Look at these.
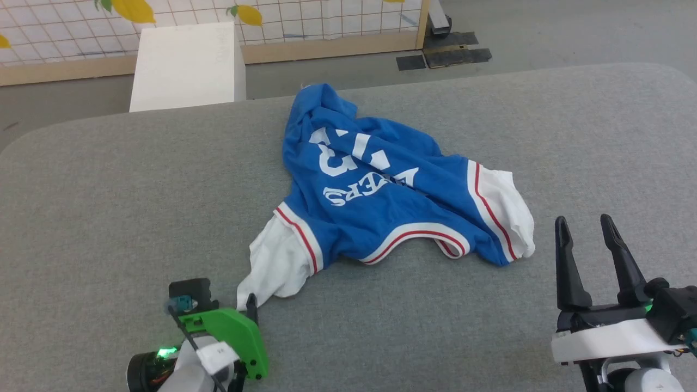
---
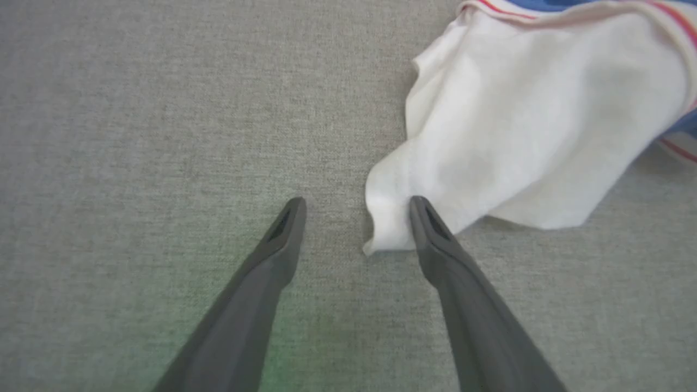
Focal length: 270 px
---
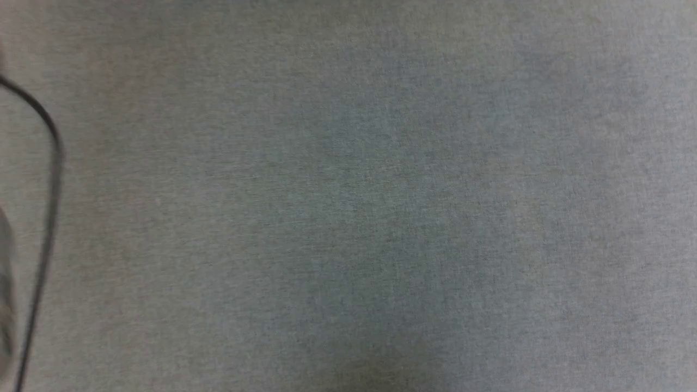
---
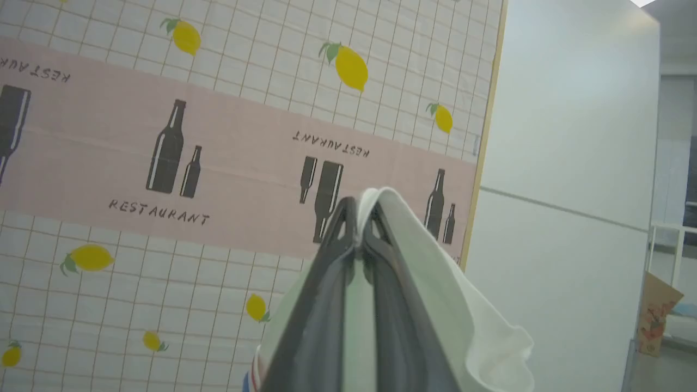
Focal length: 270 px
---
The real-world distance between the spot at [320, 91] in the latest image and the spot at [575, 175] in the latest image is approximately 88.5 cm.
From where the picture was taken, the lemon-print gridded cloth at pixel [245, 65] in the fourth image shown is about 48.7 cm away.
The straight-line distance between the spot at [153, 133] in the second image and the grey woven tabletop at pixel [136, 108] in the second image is 1.5 cm.
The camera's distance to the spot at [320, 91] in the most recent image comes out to 52.7 cm.
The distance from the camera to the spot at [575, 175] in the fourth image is 86.3 cm.
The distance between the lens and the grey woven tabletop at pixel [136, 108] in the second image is 11.4 cm.
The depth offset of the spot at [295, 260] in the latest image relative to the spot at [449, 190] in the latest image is -9.4 cm.
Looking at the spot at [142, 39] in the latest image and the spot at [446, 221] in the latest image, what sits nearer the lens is the spot at [142, 39] in the latest image.
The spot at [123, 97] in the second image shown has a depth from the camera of 11.5 cm.
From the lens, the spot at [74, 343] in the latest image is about 41.7 cm away.
